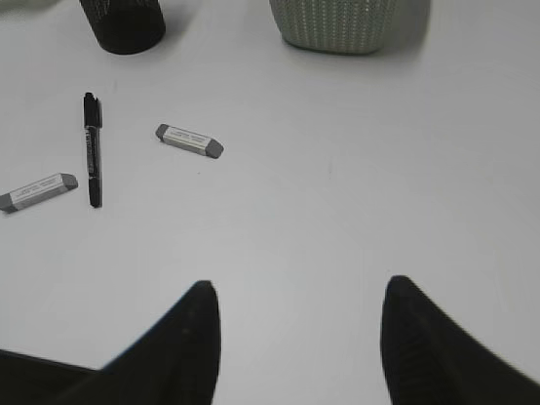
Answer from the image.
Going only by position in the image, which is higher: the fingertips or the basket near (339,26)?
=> the basket near (339,26)
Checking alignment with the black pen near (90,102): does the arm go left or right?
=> left
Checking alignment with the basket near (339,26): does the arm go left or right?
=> right
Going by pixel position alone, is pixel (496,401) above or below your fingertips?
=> below
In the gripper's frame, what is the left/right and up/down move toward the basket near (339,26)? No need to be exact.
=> 5 cm right; 5 cm up
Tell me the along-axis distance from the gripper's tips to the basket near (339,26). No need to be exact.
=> approx. 42 cm
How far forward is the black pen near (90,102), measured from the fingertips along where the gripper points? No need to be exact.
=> approx. 39 cm
